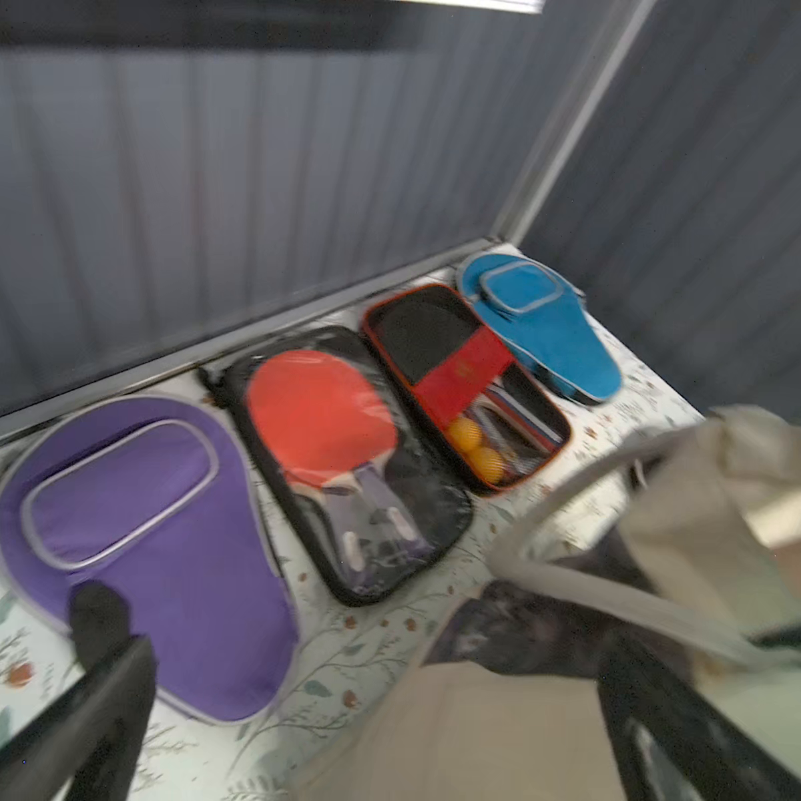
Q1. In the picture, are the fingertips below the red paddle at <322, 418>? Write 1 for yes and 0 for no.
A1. 1

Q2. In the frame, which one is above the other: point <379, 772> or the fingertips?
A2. The fingertips

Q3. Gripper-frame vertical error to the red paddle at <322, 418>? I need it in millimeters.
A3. Down by 142 mm

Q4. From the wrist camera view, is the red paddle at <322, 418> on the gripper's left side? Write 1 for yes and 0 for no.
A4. 1

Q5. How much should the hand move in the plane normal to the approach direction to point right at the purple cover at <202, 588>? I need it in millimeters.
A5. Left by 140 mm, down by 208 mm

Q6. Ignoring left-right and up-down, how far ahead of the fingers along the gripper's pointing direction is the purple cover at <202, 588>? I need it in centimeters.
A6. 20.1 cm

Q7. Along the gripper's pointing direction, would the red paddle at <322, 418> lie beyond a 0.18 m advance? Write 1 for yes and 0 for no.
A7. 1

